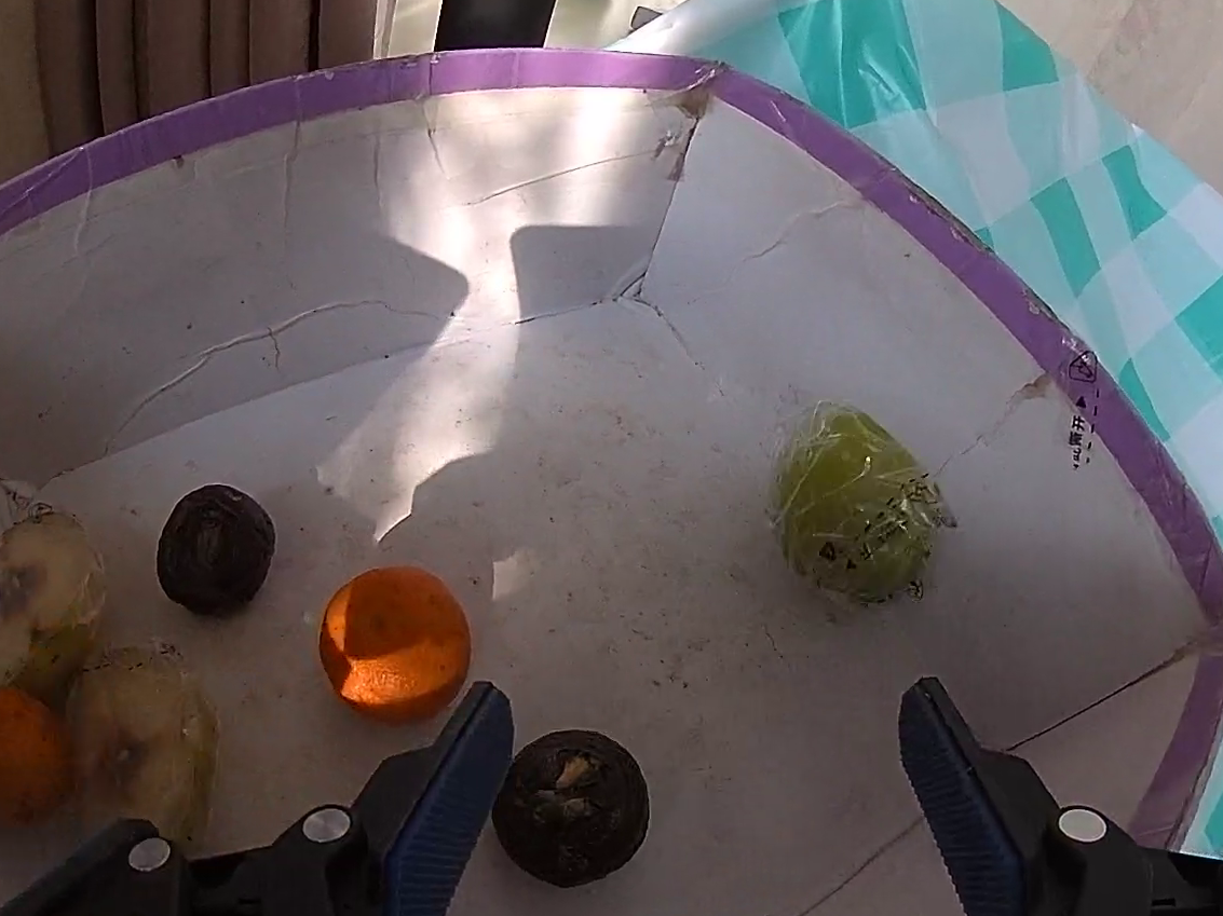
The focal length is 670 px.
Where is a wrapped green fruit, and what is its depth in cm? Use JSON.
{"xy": [857, 511], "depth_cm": 19.4}
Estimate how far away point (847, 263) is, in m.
0.207
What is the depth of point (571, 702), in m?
0.187
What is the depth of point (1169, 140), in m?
0.656
